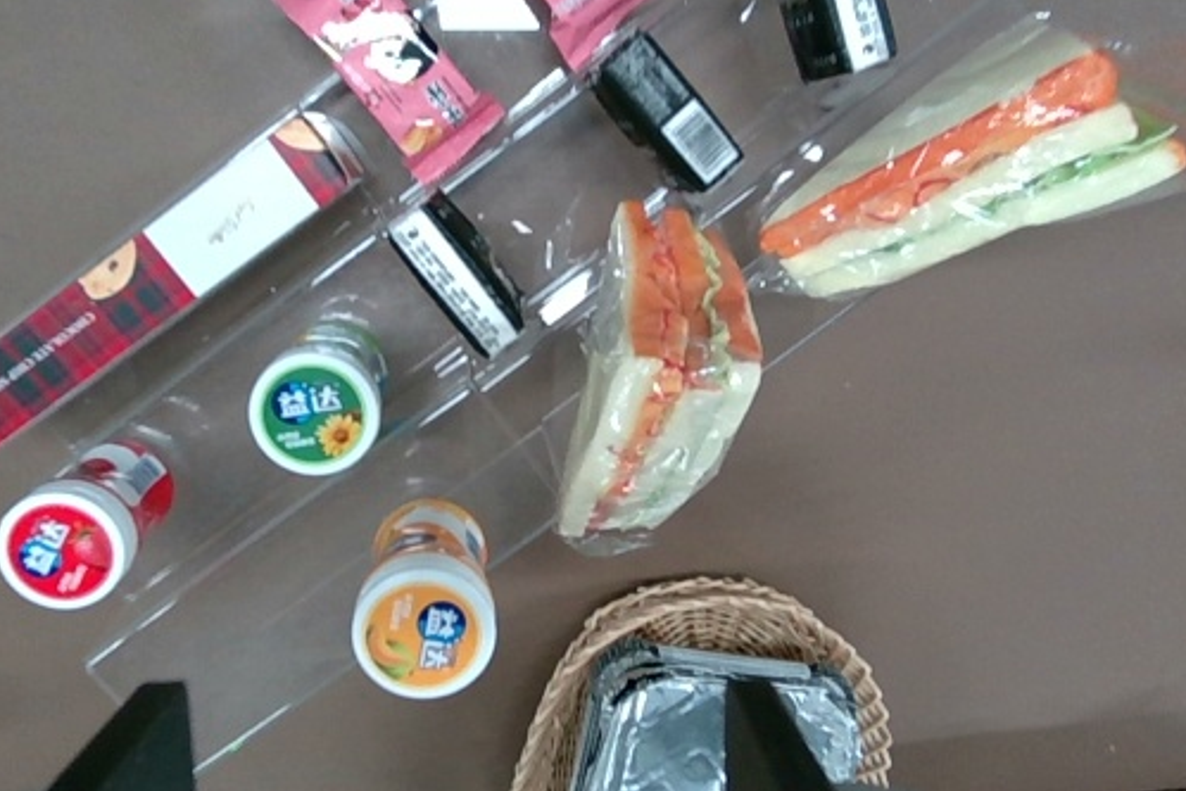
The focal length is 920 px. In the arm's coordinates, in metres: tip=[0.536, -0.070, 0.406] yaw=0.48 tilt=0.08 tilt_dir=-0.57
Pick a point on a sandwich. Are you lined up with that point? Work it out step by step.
Sandwich: pixel (1023, 136)
Spot straight below the gripper: (484, 333)
Offset right in the image ≈ 0.193 m
Offset up in the image ≈ 0.099 m
Image right, in the arm's axes = (cos(yaw), sin(yaw)) = (cos(0.48), sin(0.48)) = (0.887, 0.462)
Image up, in the arm's axes = (-sin(yaw), cos(yaw)) = (-0.462, 0.887)
Move = offset right × image right + offset up × image up = 0.193 × (0.887, 0.462) + 0.099 × (-0.462, 0.887) = (0.125, 0.177) m
Target = tip + move = (0.536, -0.070) + (0.125, 0.177) = (0.661, 0.107) m
Length of the move = √(0.125² + 0.177²) = 0.217 m
Lined up (within 0.02 m)? 0.217 ≥ 0.02, so no
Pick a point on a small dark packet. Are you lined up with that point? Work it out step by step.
Small dark packet: pixel (642, 89)
Spot straight below the gripper: (484, 333)
Offset right in the image ≈ 0.074 m
Offset up in the image ≈ 0.126 m
Image right, in the arm's axes = (cos(yaw), sin(yaw)) = (cos(0.48), sin(0.48)) = (0.887, 0.462)
Image up, in the arm's axes = (-sin(yaw), cos(yaw)) = (-0.462, 0.887)
Move = offset right × image right + offset up × image up = 0.074 × (0.887, 0.462) + 0.126 × (-0.462, 0.887) = (0.007, 0.146) m
Target = tip + move = (0.536, -0.070) + (0.007, 0.146) = (0.543, 0.076) m
Length of the move = √(0.007² + 0.146²) = 0.146 m
Lined up (within 0.02 m)? 0.146 ≥ 0.02, so no
